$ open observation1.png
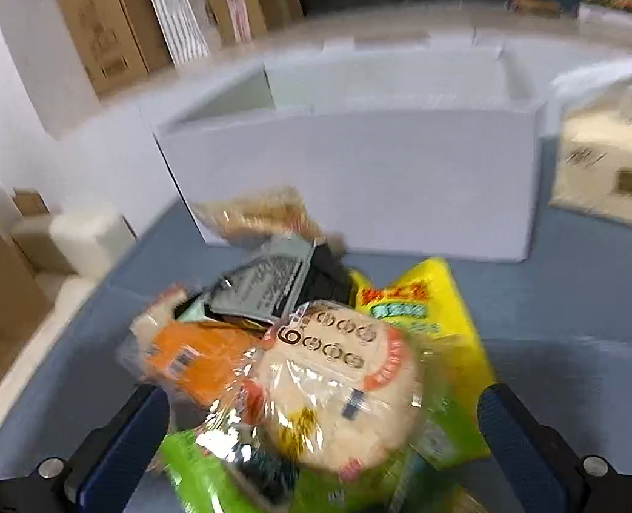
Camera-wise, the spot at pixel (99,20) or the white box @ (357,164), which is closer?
The white box @ (357,164)
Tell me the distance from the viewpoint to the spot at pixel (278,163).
25.8 centimeters
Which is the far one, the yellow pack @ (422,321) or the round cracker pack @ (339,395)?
The yellow pack
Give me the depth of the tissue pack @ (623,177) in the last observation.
21.7 centimeters
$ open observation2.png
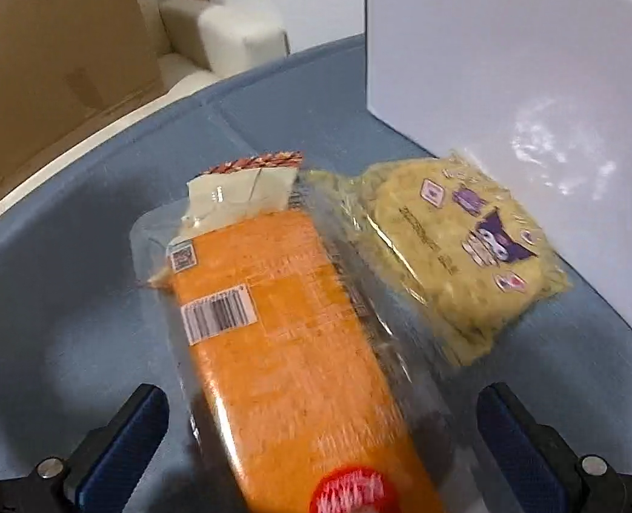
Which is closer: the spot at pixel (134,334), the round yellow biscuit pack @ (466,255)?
The round yellow biscuit pack @ (466,255)
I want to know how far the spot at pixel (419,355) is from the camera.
12.9 centimeters
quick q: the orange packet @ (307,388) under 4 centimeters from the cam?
Nope
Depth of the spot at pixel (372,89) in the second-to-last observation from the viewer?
38.9 centimeters
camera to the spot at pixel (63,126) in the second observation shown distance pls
63.8 centimeters
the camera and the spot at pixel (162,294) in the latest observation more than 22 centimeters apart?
Nope
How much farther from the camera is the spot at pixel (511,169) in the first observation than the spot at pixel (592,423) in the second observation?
9.5 centimeters
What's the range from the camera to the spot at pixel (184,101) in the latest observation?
25.3 centimeters
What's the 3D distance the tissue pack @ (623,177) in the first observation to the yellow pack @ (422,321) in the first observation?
21.1 centimeters
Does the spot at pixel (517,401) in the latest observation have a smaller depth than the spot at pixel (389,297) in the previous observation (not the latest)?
Yep
